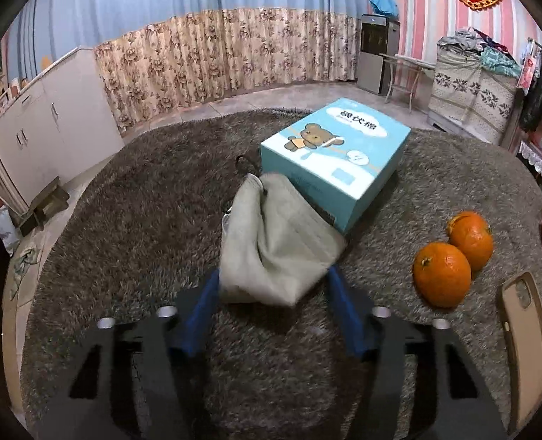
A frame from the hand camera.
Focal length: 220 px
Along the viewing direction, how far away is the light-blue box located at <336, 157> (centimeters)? It's 12.2 cm away.
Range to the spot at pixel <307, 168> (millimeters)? The depth is 117 mm.
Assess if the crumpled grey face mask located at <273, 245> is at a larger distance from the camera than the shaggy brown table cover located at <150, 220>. No.
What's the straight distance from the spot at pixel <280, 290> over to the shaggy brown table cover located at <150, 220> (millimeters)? 120 mm or so.
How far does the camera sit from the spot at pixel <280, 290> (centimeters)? The spot at pixel <280, 290> sits about 9.7 cm away.
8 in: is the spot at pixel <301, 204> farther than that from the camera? No.
